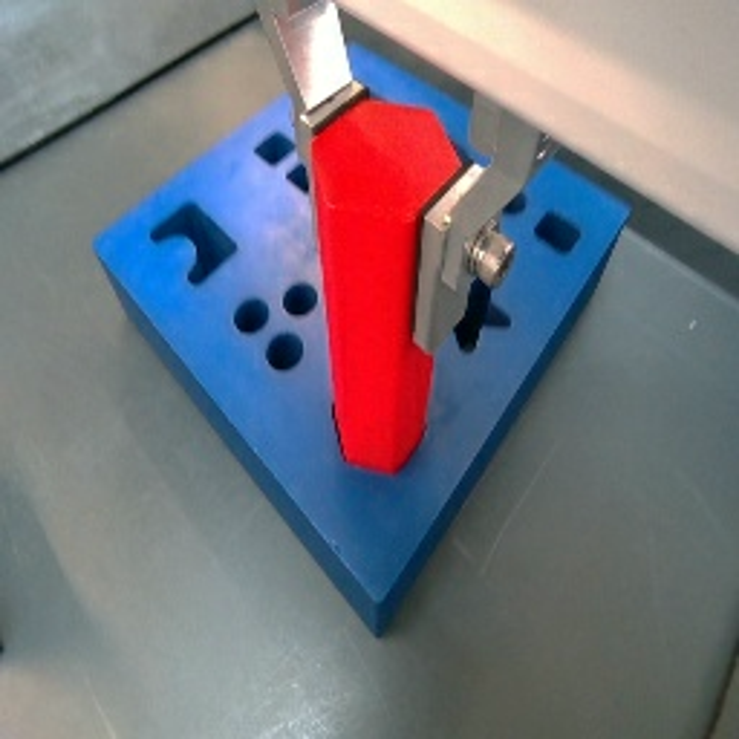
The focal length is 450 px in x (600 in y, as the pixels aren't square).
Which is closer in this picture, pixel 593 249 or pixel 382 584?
pixel 382 584

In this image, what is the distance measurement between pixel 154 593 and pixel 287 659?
73 millimetres

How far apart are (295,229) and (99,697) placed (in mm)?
202

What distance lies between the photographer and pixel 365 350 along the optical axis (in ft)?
0.481

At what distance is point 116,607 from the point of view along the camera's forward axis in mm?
222

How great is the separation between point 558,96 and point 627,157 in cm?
1.3

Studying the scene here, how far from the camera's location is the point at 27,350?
29.2cm

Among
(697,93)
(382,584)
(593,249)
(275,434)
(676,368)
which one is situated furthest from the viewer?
(676,368)

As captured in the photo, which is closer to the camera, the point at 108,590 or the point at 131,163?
the point at 108,590

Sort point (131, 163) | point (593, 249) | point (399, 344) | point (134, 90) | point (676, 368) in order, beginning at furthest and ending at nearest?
point (134, 90) > point (131, 163) > point (676, 368) > point (593, 249) > point (399, 344)

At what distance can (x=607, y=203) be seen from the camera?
0.272 meters

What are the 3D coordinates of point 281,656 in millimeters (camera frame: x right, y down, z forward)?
(-38, 102, 212)

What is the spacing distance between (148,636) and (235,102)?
344 millimetres

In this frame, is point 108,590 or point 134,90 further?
point 134,90

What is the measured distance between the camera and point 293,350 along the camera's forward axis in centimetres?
23.8

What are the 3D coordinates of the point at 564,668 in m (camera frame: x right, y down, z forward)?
(0.095, 0.105, 0.208)

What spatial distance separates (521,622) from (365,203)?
177 millimetres

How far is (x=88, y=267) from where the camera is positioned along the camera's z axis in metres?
0.325

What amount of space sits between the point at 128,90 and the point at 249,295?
29.4cm

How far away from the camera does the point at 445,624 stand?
217mm

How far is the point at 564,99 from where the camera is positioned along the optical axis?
74 mm

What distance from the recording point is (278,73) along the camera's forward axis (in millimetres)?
434

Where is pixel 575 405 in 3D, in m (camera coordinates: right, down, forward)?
(0.129, 0.016, 0.269)
